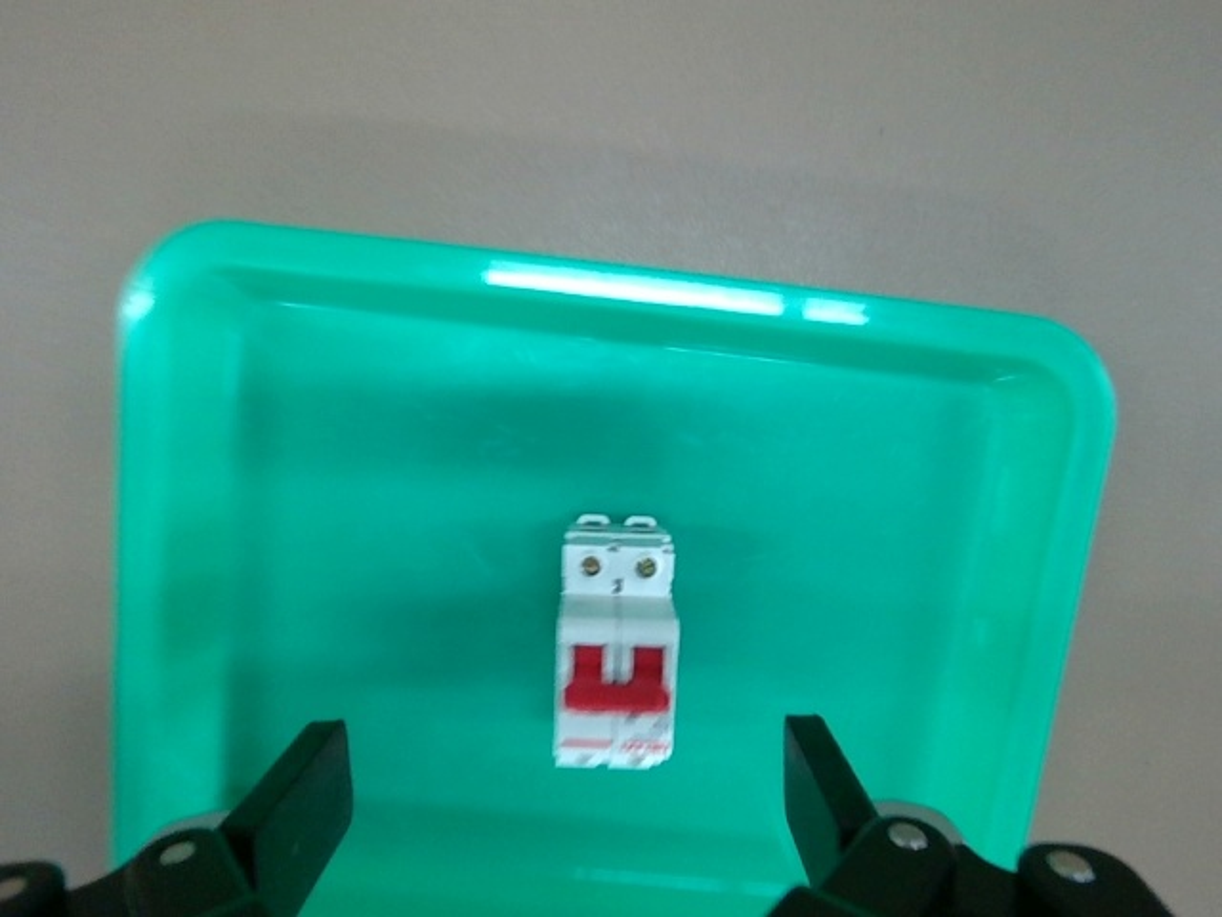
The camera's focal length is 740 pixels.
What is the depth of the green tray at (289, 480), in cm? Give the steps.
True size ≈ 33.4 cm
Opposite edges: (120, 551), (1066, 654)
Size in pixels = √((1066 - 120)² + (654 - 551)²) = 952 px
Depth = focal length × true size / size in pixels = 740 × 33.4 / 952 = 26.0 cm
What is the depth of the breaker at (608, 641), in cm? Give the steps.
True size ≈ 3.5 cm
Opposite edges: (559, 640), (677, 644)
Size in pixels = √((677 - 559)² + (644 - 640)²) = 118 px
Depth = focal length × true size / size in pixels = 740 × 3.5 / 118 = 21.9 cm
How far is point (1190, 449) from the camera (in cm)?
28.0
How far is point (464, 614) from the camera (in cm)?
28.5
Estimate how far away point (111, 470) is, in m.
0.272
